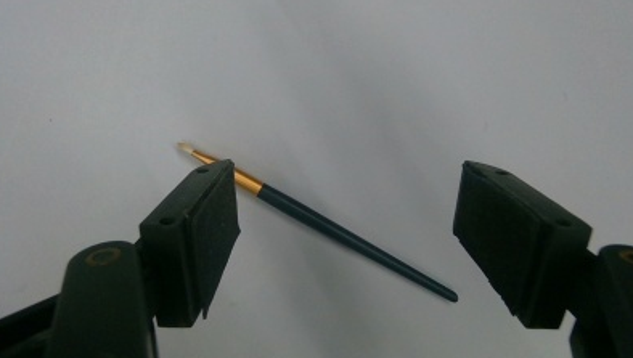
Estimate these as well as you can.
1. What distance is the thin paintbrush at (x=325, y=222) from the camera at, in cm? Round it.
17 centimetres
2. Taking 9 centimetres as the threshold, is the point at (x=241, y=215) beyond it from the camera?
yes
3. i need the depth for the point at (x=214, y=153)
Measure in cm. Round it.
17 centimetres
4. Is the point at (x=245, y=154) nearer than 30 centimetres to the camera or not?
yes
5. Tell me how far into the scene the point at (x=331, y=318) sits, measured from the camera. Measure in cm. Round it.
17 centimetres
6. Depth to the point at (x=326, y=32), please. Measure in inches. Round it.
7 inches
